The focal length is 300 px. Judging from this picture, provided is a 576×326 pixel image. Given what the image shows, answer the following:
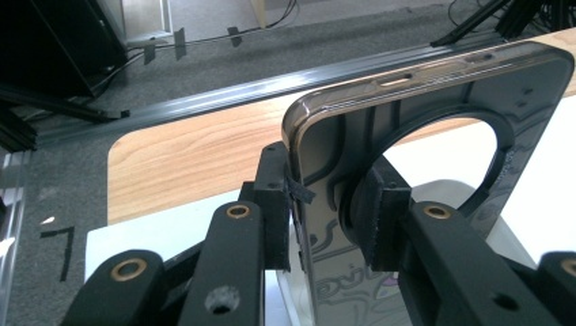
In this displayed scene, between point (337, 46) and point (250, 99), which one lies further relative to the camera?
point (337, 46)

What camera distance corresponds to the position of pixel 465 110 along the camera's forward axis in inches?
3.61

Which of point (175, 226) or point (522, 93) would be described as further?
point (175, 226)

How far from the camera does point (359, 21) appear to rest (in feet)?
4.80

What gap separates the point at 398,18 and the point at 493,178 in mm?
1605

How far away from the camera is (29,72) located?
0.97 metres

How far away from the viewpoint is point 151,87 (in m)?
1.25

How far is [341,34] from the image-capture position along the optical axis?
1411mm

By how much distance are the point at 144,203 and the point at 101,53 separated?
124.1 cm

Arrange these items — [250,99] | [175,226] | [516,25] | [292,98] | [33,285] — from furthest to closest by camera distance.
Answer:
[516,25]
[250,99]
[33,285]
[292,98]
[175,226]

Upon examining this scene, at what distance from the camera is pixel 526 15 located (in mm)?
1275

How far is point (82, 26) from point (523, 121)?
4.568 feet

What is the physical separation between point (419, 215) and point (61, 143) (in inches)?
52.98

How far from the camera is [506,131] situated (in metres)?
0.10

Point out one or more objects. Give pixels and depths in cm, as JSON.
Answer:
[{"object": "case", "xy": [420, 102], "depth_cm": 8.7}]

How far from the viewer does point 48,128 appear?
1.13 meters

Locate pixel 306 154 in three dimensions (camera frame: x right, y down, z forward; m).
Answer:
(0.006, -0.002, 0.086)

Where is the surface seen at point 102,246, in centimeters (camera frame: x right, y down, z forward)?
(-13.4, 6.1, 21.3)
